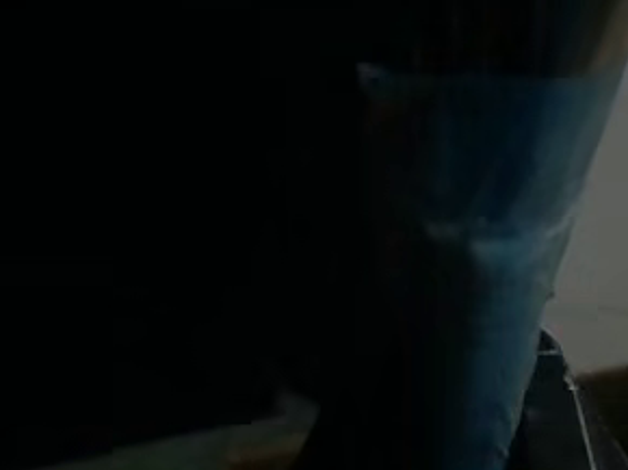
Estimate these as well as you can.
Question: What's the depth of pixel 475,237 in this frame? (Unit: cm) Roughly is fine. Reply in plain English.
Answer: Seen from the camera, pixel 475,237 lies at a depth of 6 cm.

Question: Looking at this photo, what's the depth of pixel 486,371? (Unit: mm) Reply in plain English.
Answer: In camera coordinates, pixel 486,371 has a depth of 67 mm.

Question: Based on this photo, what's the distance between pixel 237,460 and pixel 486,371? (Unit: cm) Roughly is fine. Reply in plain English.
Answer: The direct distance between pixel 237,460 and pixel 486,371 works out to 69 cm.

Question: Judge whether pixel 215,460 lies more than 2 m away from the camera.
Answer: nope

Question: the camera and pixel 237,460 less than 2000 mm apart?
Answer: yep

